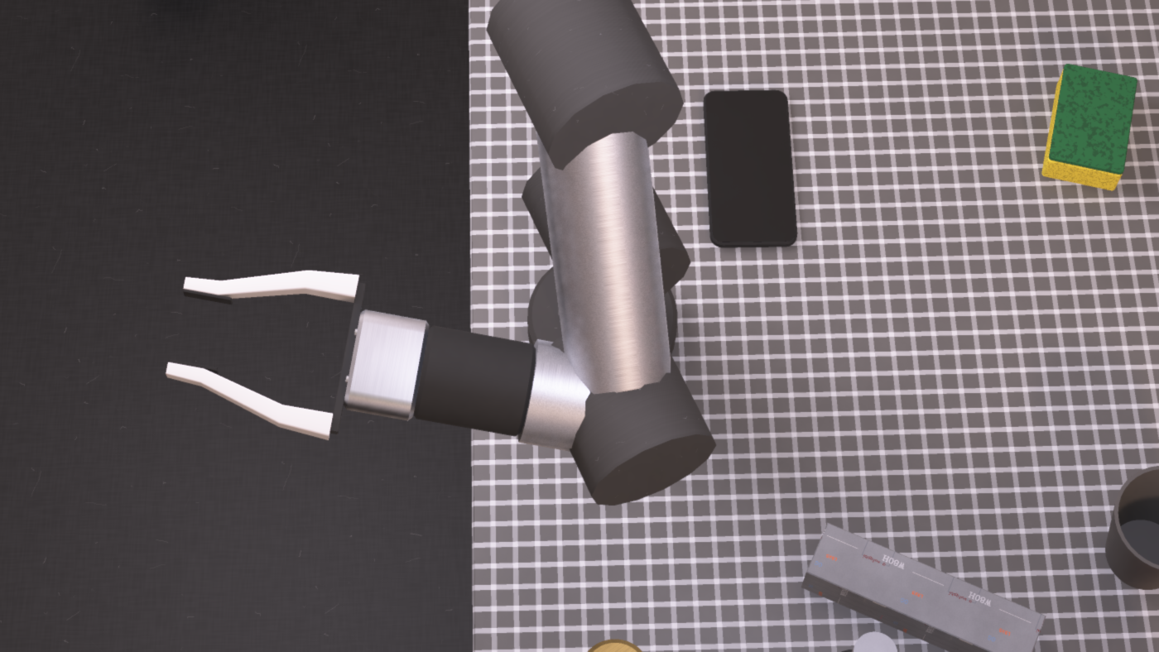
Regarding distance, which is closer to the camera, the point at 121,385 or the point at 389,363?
the point at 389,363

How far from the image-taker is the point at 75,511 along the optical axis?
2.379 meters

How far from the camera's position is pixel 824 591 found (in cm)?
160.9

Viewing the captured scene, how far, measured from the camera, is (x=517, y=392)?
139.5 cm

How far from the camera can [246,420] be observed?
7.972ft

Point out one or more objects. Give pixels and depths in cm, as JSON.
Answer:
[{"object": "phone", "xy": [749, 169], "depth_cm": 178.4}, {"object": "sponge", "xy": [1089, 127], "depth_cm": 177.3}]

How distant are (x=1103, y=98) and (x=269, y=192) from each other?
3.816 ft

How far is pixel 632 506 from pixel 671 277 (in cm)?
21.5

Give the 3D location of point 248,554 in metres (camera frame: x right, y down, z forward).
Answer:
(-0.388, 0.269, 2.357)

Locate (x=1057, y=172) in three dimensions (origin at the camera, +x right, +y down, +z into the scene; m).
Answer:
(0.424, -0.136, 1.779)

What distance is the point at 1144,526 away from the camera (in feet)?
5.401

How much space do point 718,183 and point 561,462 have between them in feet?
0.972

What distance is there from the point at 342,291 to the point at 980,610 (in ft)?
1.858

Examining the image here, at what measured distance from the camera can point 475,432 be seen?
5.524 feet

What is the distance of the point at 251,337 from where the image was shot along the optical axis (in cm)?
247.8

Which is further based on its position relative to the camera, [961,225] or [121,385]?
[121,385]

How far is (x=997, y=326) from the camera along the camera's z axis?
172.8cm

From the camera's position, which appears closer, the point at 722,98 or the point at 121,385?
the point at 722,98
